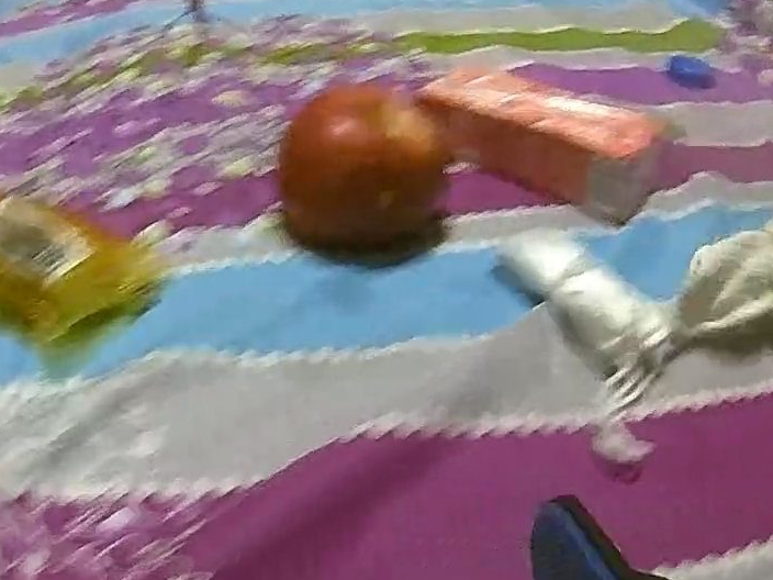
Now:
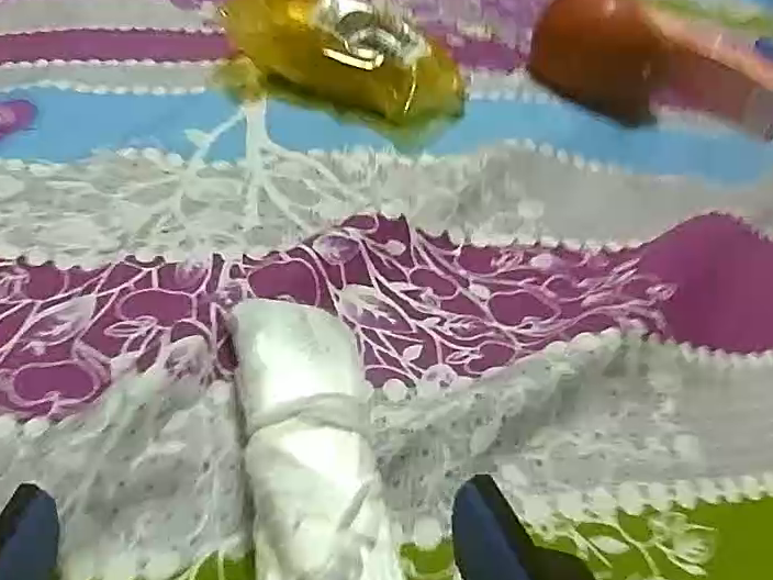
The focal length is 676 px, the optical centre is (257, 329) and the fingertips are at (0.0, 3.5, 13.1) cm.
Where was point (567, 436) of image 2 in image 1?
out of view
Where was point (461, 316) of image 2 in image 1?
out of view
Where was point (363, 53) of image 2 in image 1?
[23, 273]
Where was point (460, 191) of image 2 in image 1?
[55, 439]
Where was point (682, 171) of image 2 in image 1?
[414, 334]
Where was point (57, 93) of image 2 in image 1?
out of view
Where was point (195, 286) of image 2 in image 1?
out of view
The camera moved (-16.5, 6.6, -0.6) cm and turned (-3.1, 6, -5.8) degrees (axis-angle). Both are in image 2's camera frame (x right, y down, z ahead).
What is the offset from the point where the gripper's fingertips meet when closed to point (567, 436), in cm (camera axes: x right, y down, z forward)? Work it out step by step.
Match in image 1: out of view, so can't triangulate
Depth by eye ~ 15.6 cm
Right of the camera ~ 7.8 cm
Down from the camera ~ 2.7 cm
From the fingertips = (right, down, depth) - fingertips = (7.8, 2.7, 15.6) - (0.0, 3.5, 13.1) = (7.8, -0.8, 2.5) cm
Between the fingers? no
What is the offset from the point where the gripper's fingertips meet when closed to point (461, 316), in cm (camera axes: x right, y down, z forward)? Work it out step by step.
Match in image 1: out of view, so can't triangulate
Depth by eye ~ 18.6 cm
Right of the camera ~ 5.8 cm
Down from the camera ~ -0.4 cm
From the fingertips = (right, down, depth) - fingertips = (5.8, -0.4, 18.6) - (0.0, 3.5, 13.1) = (5.8, -3.9, 5.5) cm
Between the fingers? no
